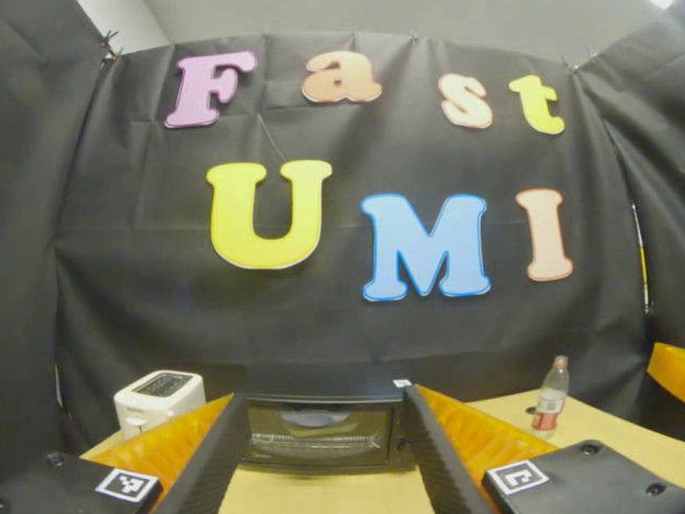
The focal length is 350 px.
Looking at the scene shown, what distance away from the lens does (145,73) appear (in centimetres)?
100.0

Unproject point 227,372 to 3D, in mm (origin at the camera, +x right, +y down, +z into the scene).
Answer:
(-309, 365, 858)

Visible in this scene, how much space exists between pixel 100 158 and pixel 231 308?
73.0cm

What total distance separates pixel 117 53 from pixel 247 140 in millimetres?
938

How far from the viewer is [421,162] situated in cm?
98.8

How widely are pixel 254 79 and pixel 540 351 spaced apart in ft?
4.593

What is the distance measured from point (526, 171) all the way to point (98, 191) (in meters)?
1.397

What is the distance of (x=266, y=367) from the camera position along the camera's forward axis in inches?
30.21

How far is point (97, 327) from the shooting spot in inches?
32.56

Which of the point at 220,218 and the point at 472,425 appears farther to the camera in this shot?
the point at 220,218

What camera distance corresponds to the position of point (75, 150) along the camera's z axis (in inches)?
34.03

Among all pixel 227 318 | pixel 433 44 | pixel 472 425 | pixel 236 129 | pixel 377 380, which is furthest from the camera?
pixel 433 44

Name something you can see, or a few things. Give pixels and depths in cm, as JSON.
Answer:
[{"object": "white toaster", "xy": [158, 398], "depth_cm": 54.8}, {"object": "black electric oven", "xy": [319, 431], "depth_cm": 56.2}, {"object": "plastic bottle", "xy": [550, 396], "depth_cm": 61.0}]

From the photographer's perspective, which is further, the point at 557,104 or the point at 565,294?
the point at 557,104

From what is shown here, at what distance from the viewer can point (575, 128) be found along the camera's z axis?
103.1 cm

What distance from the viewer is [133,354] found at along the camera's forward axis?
0.844 m

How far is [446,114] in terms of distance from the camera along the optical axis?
1.023 metres

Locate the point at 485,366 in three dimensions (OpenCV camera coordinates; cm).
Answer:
(42.0, 36.2, 89.7)
